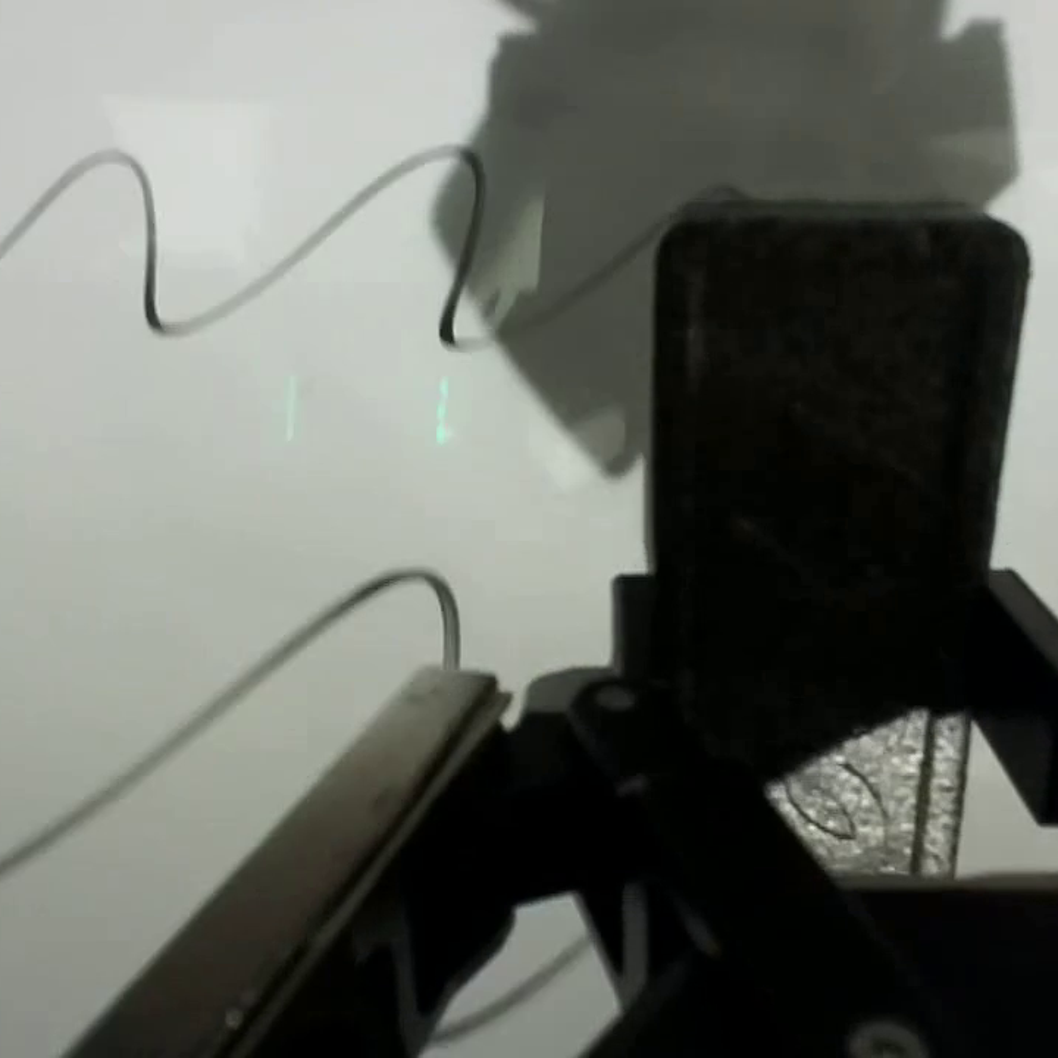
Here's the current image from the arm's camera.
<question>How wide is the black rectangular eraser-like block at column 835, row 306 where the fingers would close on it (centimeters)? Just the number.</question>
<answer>4.8</answer>
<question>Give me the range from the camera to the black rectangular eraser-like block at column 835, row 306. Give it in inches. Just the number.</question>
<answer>5.7</answer>
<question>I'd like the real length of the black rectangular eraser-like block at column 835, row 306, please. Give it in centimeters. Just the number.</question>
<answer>7.6</answer>
